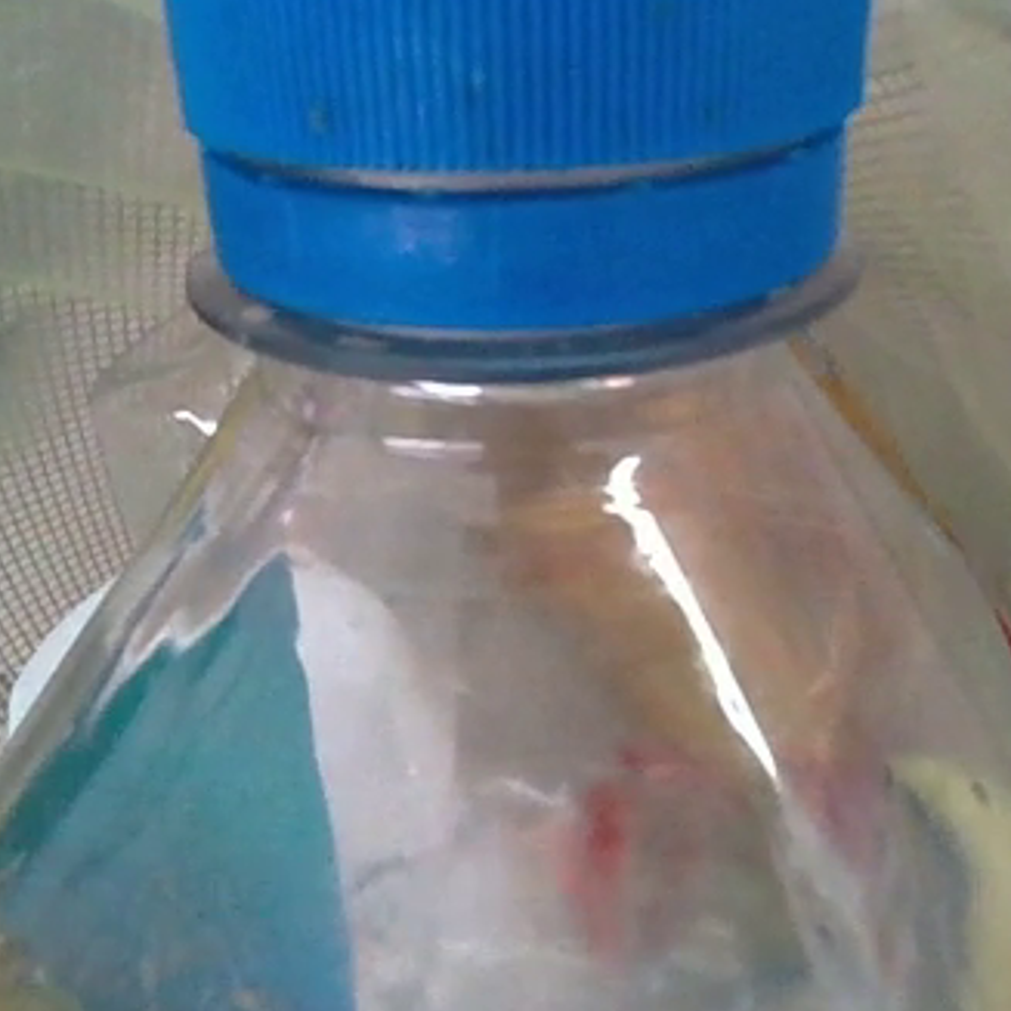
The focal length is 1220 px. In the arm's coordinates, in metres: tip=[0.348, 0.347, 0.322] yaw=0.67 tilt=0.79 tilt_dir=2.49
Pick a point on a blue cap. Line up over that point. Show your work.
Blue cap: pixel (514, 7)
Going straight down, the gripper lands at: (512, 836)
Offset right in the image ≈ 0.014 m
Offset up in the image ≈ 0.039 m
Image right, in the arm's axes = (cos(yaw), sin(yaw)) = (cos(0.67), sin(0.67)) = (0.784, 0.621)
Image up, in the arm's axes = (-sin(yaw), cos(yaw)) = (-0.621, 0.784)
Move = offset right × image right + offset up × image up = 0.014 × (0.784, 0.621) + 0.039 × (-0.621, 0.784) = (-0.013, 0.039) m
New position = tip + move = (0.348, 0.347) + (-0.013, 0.039) = (0.335, 0.386) m
Distance to move = √((-0.013)² + 0.039²) = 0.041 m
Lined up before moving (within 0.02 m)? 0.041 ≥ 0.02, so no
